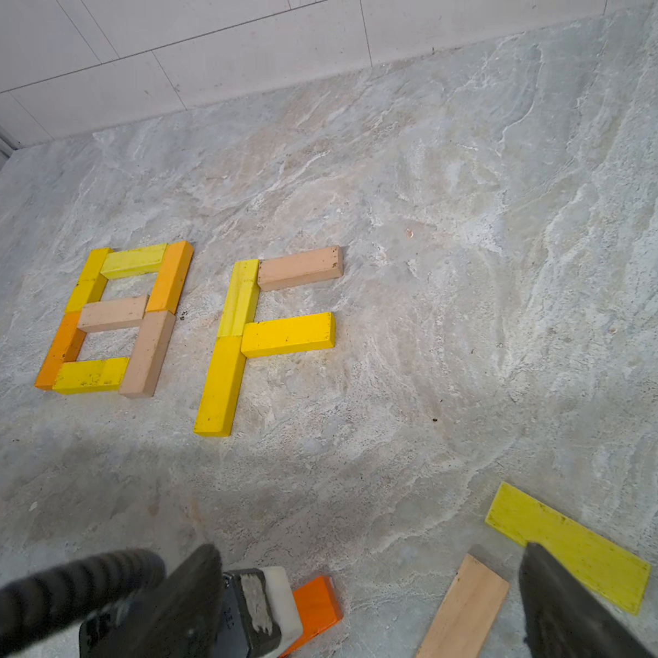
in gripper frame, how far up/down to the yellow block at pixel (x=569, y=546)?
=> down by 11.7 cm
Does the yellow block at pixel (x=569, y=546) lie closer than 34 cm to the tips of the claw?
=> yes
